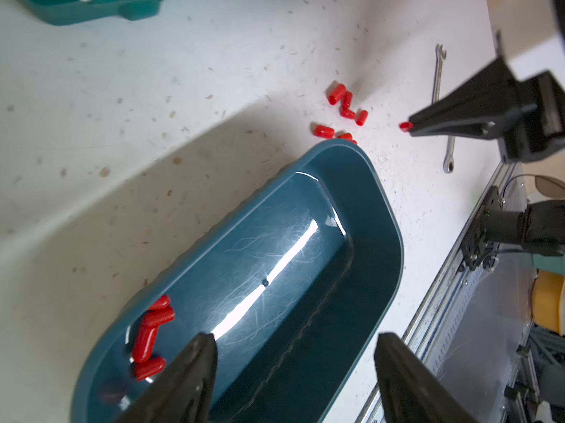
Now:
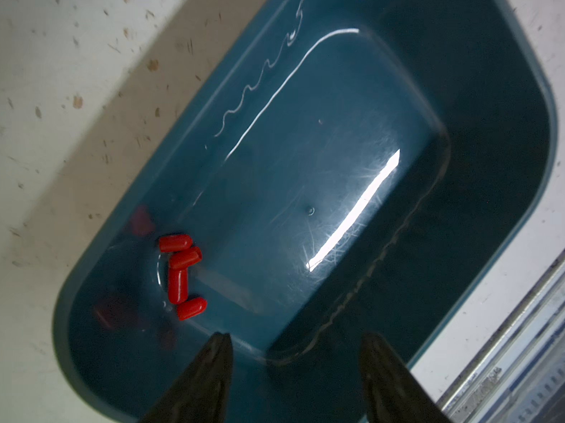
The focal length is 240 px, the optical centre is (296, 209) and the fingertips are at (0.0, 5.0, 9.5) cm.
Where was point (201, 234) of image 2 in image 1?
[177, 295]
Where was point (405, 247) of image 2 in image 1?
[325, 316]
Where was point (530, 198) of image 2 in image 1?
[394, 287]
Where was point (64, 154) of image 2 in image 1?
[73, 210]
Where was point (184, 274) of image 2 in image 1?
[155, 331]
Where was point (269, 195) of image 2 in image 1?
[239, 269]
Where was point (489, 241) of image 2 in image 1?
[374, 314]
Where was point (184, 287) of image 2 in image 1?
[151, 344]
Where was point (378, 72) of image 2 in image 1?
[318, 199]
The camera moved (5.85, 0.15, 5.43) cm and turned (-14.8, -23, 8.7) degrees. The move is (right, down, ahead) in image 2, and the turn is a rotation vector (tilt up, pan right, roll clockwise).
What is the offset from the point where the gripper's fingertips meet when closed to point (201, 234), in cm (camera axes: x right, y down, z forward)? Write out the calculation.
In image 1: (177, 295)
Lens distortion: small
Without the rotation = (177, 295) rotated by (14.8, 23, -8.7) degrees = (293, 232)
Shift in x = 293 - 201 = 92 px
Pixels from centre = 293 - 296 = -3 px
Depth = (focal length * move right - pixels from centre * move ahead) / shift = (240 * 5.85 - (-3) * 5.43) / 92 = (1404 - (-16.29)) / 92 = 1420.29 / 92 = 15.4 cm
Right of the camera = (x - centre x) * depth / focal length = (201 - 296) * 15.4 / 240 = -6.1 cm
Down from the camera = (y - centre y) * depth / focal length = (234 - 209) * 15.4 / 240 = 1.6 cm
Offset = (right, down, depth) - fingertips = (-6.1, 1.6, 15.4) - (0.0, 5.0, 9.5) = (-6.1, -3.4, 5.9) cm
Would the fingertips close on that exact spot? no
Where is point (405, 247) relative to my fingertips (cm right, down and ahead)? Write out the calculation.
In image 1: (325, 316)
Lens distortion: small
Without the rotation = (325, 316) rotated by (14.8, 23, -8.7) degrees = (440, 244)
Shift in x = 440 - 405 = 35 px
Pixels from centre = 440 - 296 = 144 px
Depth = (focal length * move right - pixels from centre * move ahead) / shift = (240 * 5.85 - 144 * 5.43) / 35 = (1404 - 781.92) / 35 = 622.08 / 35 = 17.8 cm
Right of the camera ~ 8.1 cm
Down from the camera ~ 2.6 cm
Offset = (right, down, depth) - fingertips = (8.1, 2.6, 17.8) - (0.0, 5.0, 9.5) = (8.1, -2.4, 8.3) cm
Would the fingertips close on that exact spot? no
